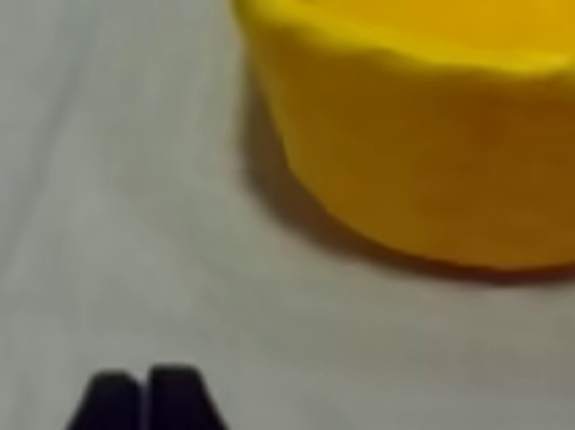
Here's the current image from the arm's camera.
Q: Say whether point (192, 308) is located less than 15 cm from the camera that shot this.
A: no
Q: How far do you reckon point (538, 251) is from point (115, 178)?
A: They're about 14.9 cm apart.
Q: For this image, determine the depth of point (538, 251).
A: Close to 33.6 cm.
